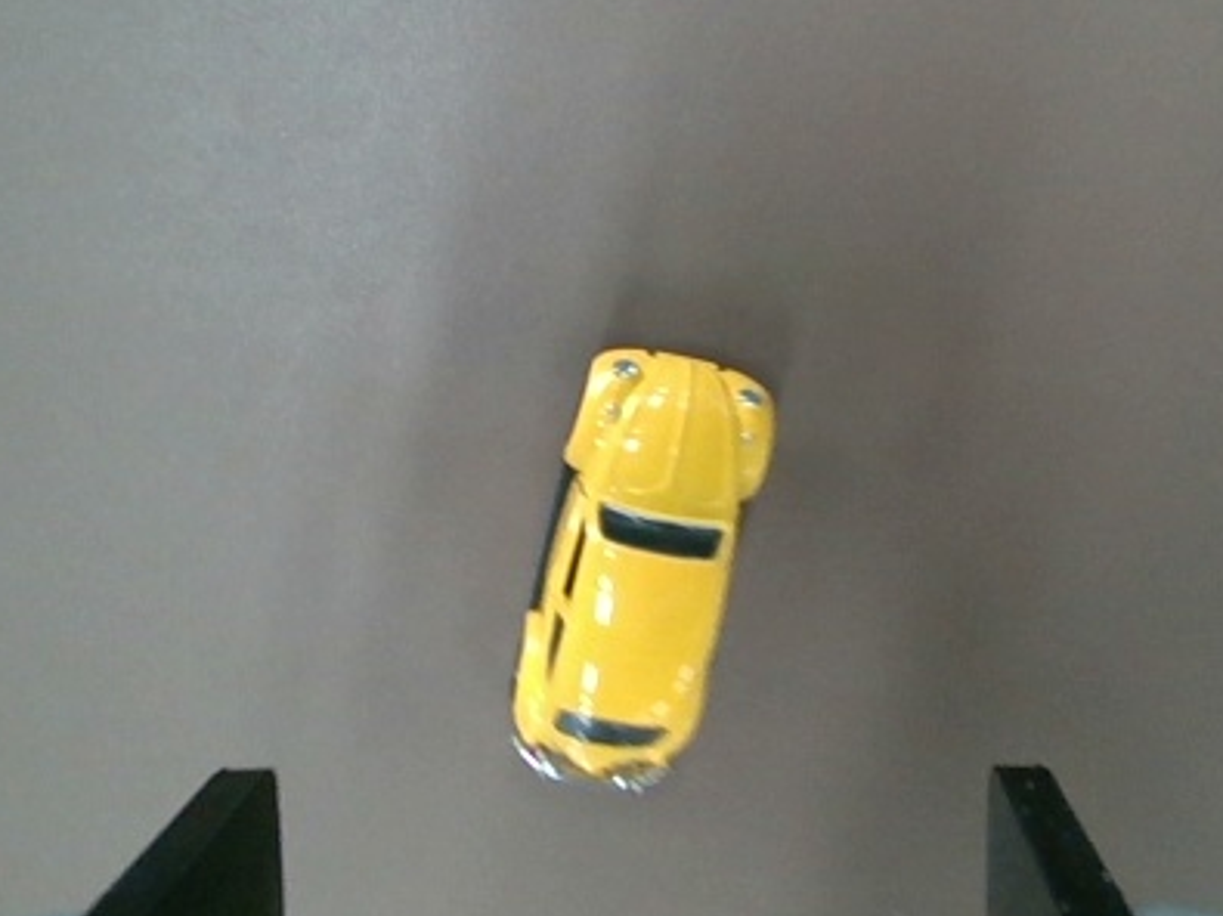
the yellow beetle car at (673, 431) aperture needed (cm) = 4.5
